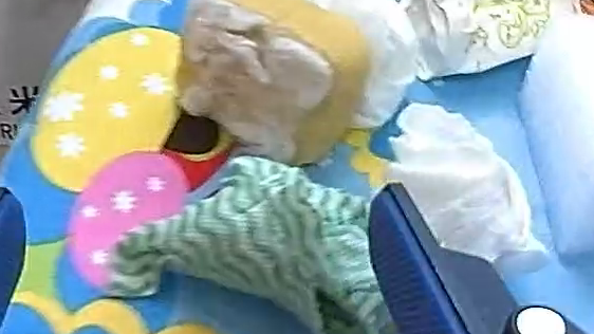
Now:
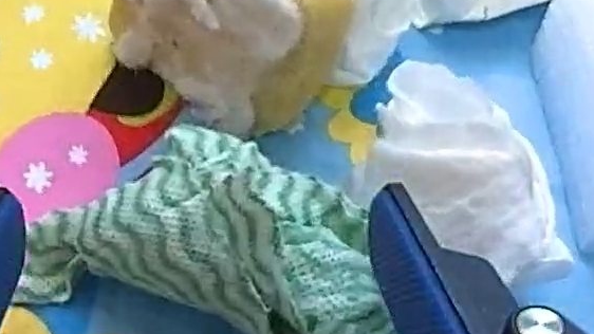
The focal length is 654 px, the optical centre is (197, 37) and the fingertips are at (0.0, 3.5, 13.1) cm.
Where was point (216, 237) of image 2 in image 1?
[274, 233]
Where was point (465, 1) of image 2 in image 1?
[461, 57]
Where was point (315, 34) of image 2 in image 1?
[341, 86]
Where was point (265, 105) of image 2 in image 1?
[303, 142]
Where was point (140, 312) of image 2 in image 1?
[210, 300]
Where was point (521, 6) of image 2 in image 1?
[508, 60]
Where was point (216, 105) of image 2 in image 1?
[264, 143]
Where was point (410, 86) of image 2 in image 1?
[415, 122]
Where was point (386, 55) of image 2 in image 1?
[396, 101]
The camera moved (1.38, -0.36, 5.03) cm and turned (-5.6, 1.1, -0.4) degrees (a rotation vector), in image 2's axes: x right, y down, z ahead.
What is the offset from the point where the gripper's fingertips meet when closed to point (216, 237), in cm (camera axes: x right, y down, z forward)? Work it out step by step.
In image 1: (274, 233)
Lens distortion: small
Without the rotation = (274, 233) rotated by (5.6, -1.1, 0.4) degrees = (258, 165)
Parallax in y = 165 - 237 = -72 px
Pixels from centre = 165 - 37 = 128 px
Depth = (focal length · move down - pixels from centre · move ahead) / parallax = (654 · (-0.36) - 128 · 5.03) / (-72) = (-235.44 - 643.84) / (-72) = -879.28 / (-72) = 12.2 cm
Right of the camera ≈ 0.4 cm
Down from the camera ≈ 3.9 cm
Offset = (right, down, depth) - fingertips = (0.4, 3.9, 12.2) - (0.0, 3.5, 13.1) = (0.4, 0.4, -0.9) cm
Is that point where the fingertips would close? yes
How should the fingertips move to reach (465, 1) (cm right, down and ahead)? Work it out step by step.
In image 1: (461, 57)
Lens distortion: too large to triangulate
Depth by eye ≈ 21.7 cm
Right of the camera ≈ 9.5 cm
Down from the camera ≈ -1.3 cm
Offset = (right, down, depth) - fingertips = (9.5, -1.3, 21.7) - (0.0, 3.5, 13.1) = (9.5, -4.8, 8.6) cm
Is that point where the fingertips would close? no
